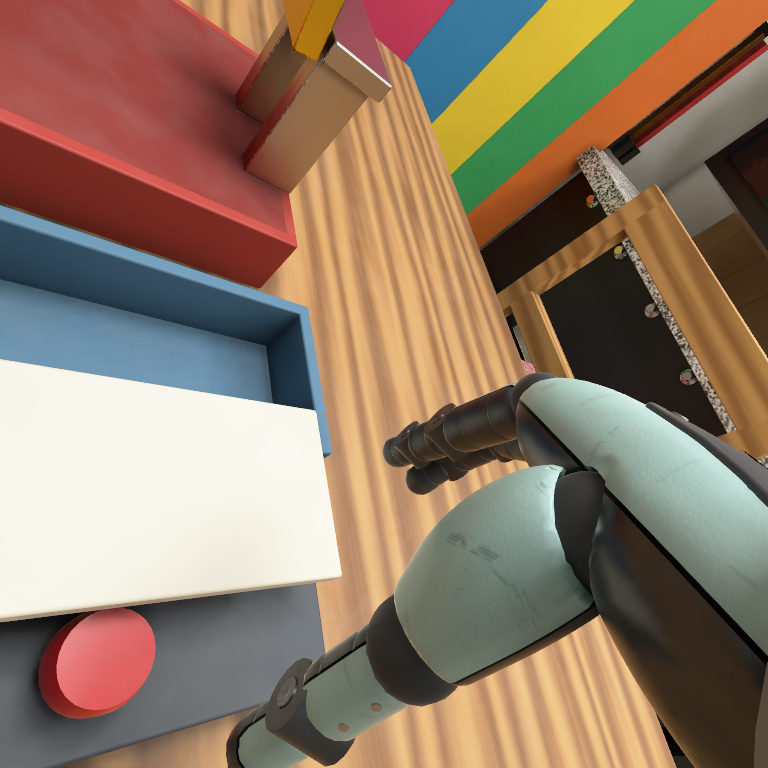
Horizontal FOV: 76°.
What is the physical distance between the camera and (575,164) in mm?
1586

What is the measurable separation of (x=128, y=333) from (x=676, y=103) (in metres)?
2.278

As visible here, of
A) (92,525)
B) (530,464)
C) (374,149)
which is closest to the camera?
(530,464)

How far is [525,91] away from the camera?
132.1 cm

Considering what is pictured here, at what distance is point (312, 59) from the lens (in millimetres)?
343

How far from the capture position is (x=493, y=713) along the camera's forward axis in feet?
1.299

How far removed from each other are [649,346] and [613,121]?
682mm

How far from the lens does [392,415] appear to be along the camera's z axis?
0.485 m

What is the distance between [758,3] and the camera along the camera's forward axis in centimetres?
123.8

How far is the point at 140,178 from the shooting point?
1.052 ft

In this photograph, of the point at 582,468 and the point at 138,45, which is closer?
the point at 582,468

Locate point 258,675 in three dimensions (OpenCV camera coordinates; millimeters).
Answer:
(-67, 156, 264)

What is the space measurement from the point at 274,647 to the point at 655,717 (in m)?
0.512

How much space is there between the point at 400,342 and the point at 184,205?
0.901 ft

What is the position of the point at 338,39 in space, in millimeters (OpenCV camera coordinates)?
(-30, -224, 321)

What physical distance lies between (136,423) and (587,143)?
1.671 m

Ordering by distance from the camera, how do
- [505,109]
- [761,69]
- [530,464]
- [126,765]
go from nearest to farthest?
[530,464] < [126,765] < [505,109] < [761,69]

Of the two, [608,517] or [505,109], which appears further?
[505,109]

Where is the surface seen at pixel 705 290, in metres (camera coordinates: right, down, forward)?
(0.462, -0.134, 0.708)

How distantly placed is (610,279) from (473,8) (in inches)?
32.70

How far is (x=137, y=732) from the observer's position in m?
0.218

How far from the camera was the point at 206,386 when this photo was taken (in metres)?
0.339

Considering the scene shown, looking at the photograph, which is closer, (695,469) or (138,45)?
(695,469)
